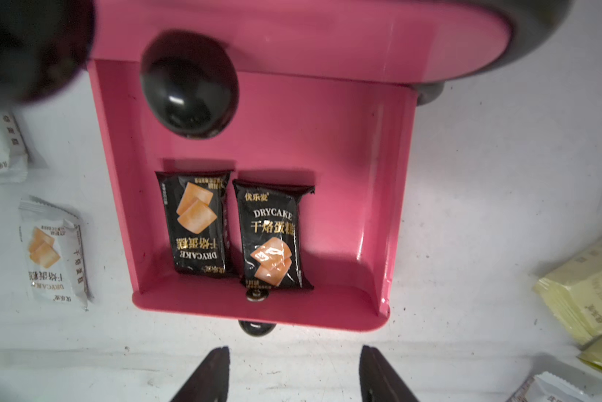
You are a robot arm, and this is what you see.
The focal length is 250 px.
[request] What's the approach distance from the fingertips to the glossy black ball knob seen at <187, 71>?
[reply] I'd say 0.029 meters.
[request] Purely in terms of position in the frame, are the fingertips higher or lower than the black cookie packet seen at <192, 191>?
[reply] The fingertips are lower in the frame.
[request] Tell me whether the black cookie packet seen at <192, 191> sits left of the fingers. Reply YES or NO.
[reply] YES
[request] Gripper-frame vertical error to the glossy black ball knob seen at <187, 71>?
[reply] Jog 0.093 meters up.
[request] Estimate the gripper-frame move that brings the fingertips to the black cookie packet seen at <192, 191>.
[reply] You'd move 0.073 meters left, 0.029 meters up and 0.096 meters forward.
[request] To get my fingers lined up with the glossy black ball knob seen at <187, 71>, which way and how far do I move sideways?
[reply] It comes to 0.036 meters left.
